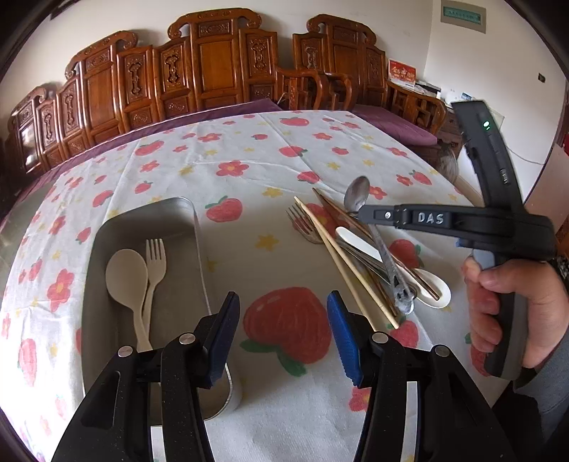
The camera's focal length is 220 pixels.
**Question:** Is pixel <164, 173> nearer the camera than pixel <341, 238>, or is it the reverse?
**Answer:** pixel <341, 238>

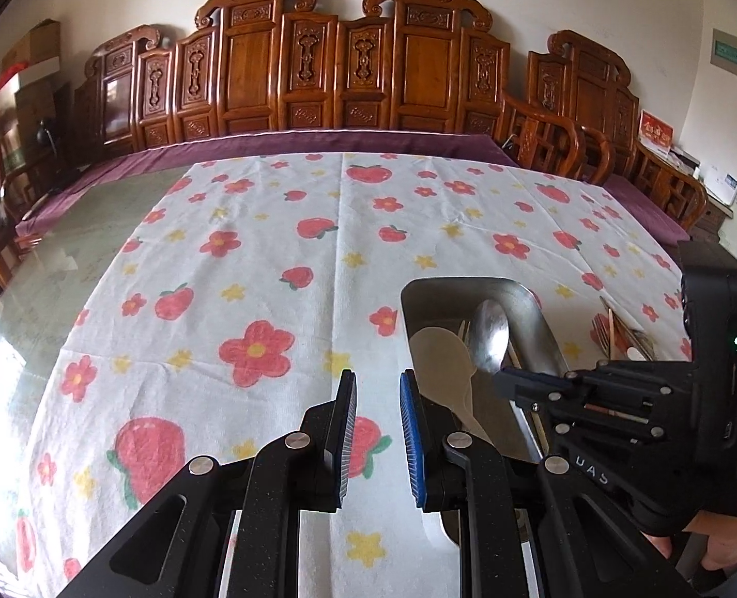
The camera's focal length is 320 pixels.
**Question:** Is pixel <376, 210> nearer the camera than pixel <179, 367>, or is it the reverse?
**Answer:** pixel <179, 367>

